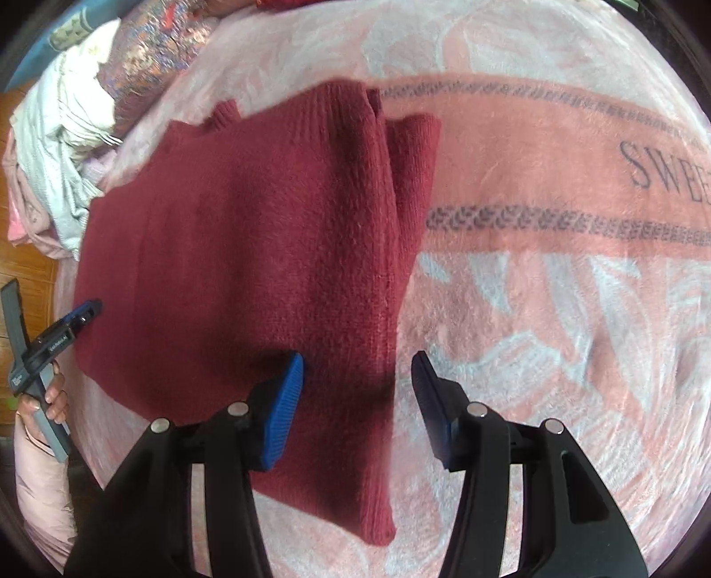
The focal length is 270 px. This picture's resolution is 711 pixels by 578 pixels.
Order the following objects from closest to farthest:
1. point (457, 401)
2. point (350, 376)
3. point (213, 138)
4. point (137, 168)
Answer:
point (457, 401), point (350, 376), point (213, 138), point (137, 168)

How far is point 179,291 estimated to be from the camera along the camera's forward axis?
0.517 ft

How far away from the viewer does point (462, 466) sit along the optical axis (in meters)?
0.066

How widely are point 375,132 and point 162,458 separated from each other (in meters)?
0.168

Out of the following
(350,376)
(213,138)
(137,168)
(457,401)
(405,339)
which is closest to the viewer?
(457,401)

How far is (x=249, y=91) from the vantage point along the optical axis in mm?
227

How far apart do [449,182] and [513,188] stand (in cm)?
3.9

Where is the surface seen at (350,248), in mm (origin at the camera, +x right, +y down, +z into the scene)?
(-3, -20, 124)

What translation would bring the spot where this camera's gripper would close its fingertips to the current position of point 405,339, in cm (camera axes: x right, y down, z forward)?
(2.4, -1.2, 1.2)

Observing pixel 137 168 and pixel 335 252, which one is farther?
pixel 137 168

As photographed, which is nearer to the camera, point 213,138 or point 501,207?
point 501,207

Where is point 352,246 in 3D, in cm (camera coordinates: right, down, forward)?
(-0.2, -2.1, 12.4)

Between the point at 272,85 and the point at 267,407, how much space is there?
0.294 meters

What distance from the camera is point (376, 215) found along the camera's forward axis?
123 mm

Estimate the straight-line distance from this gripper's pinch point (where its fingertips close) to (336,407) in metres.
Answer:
0.023

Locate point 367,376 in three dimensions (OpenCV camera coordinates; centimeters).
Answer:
(0.4, 3.7, 11.6)

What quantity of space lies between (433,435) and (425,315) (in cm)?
6.8

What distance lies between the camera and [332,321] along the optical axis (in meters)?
0.122

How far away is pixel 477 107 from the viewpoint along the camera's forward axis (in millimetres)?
145

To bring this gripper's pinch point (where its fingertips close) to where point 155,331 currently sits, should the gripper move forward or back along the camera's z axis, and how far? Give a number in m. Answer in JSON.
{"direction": "forward", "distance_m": 0.033}

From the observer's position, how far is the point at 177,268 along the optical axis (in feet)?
0.529

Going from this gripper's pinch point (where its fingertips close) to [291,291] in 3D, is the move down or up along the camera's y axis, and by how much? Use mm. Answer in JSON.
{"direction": "up", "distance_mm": 37}

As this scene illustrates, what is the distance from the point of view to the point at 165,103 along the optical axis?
0.309m

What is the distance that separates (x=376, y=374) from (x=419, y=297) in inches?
1.88

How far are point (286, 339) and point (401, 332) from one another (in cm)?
6.0

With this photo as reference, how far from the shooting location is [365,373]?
0.116 m

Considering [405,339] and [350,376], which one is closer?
[350,376]
